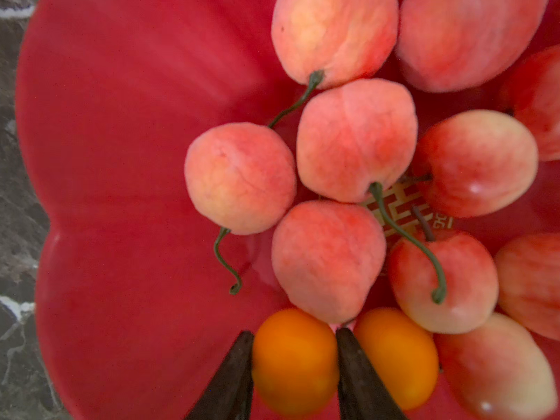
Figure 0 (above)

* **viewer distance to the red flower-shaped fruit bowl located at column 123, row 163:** 93 mm
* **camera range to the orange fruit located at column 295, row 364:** 75 mm
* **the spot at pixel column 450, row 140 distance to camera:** 73 mm
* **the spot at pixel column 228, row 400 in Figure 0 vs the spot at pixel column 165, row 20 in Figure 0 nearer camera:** the spot at pixel column 228, row 400 in Figure 0
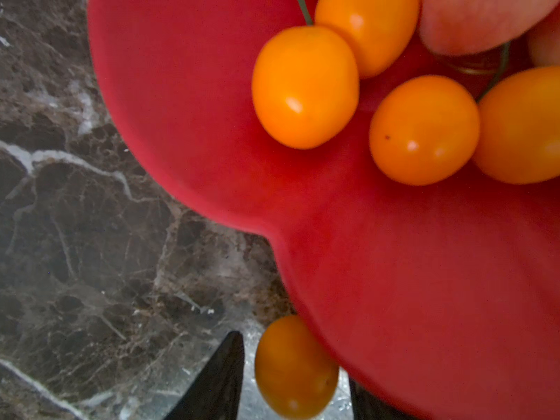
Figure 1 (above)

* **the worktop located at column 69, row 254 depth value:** 130 mm
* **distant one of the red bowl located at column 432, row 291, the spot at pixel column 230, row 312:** the spot at pixel column 230, row 312
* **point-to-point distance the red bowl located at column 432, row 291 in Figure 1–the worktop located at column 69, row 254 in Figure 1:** 167 mm
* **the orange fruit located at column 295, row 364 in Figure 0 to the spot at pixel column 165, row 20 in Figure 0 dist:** 117 mm
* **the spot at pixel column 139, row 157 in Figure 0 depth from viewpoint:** 95 mm
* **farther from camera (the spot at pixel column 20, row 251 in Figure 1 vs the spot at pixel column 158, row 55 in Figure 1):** the spot at pixel column 20, row 251 in Figure 1
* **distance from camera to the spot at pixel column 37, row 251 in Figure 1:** 134 mm
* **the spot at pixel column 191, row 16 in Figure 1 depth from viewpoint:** 72 mm
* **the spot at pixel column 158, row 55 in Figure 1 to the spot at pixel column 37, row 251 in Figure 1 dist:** 130 mm
